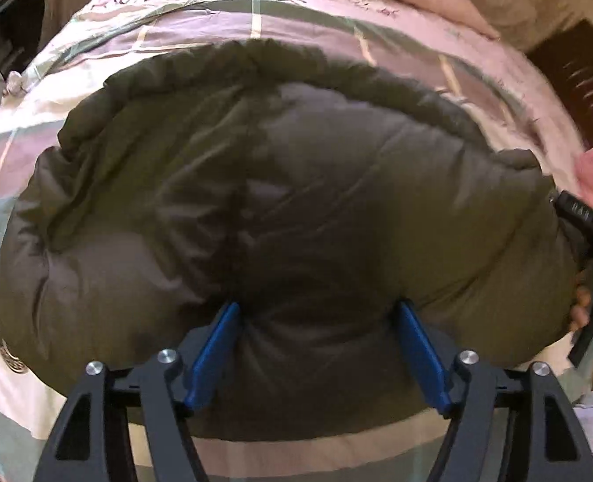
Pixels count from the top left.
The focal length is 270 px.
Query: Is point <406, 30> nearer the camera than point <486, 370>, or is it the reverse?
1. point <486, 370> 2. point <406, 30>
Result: 1.
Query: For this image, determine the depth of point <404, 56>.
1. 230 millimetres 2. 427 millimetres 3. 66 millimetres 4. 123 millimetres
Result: 2.
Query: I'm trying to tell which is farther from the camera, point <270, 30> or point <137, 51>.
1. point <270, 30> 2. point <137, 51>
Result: 1.
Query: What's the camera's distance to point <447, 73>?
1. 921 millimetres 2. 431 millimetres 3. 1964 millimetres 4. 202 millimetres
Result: 2.
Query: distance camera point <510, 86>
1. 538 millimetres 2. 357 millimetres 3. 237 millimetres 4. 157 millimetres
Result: 1.
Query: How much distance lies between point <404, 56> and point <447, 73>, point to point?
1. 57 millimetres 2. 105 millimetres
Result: 2.
